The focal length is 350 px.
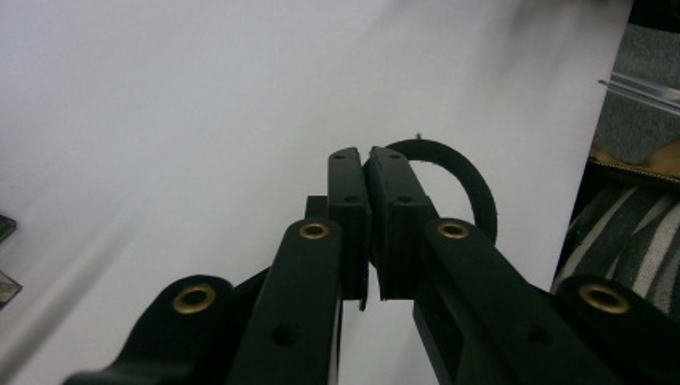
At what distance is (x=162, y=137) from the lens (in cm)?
22.6

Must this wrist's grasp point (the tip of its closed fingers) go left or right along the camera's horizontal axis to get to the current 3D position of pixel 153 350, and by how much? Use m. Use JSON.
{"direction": "left", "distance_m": 0.038}

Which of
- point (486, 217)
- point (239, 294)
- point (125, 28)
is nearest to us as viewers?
point (239, 294)

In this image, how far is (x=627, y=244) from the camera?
219mm

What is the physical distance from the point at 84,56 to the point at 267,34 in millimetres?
138

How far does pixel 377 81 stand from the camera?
0.801 ft

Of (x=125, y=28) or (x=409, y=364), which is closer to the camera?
(x=409, y=364)

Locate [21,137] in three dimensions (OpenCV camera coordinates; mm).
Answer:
(-211, -37, 229)

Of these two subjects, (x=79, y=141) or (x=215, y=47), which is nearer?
(x=79, y=141)

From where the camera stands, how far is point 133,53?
261 millimetres

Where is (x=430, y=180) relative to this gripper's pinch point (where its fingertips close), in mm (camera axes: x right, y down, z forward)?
(44, -9, 98)

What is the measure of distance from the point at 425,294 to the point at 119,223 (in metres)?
0.19

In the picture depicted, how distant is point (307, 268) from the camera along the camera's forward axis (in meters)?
0.07

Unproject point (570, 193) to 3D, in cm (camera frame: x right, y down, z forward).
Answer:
(13.4, 0.0, 20.2)

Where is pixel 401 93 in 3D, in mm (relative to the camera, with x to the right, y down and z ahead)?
(42, -68, 239)

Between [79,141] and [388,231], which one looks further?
[79,141]

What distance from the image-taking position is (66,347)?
0.17 meters

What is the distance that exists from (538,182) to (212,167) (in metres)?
0.20

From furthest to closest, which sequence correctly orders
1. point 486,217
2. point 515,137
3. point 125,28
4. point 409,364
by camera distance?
point 125,28 > point 515,137 > point 409,364 > point 486,217

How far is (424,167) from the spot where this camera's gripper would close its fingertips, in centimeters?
11.1

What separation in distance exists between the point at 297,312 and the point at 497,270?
3.8 centimetres

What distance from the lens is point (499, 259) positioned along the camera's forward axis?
0.222ft

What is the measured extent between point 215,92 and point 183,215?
93 millimetres

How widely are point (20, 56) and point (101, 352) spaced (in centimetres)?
23.7

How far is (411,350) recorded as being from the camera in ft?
0.55

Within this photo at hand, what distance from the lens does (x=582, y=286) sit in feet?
0.21

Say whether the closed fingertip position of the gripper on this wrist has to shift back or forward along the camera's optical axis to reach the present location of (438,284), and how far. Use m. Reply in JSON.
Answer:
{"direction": "back", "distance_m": 0.042}
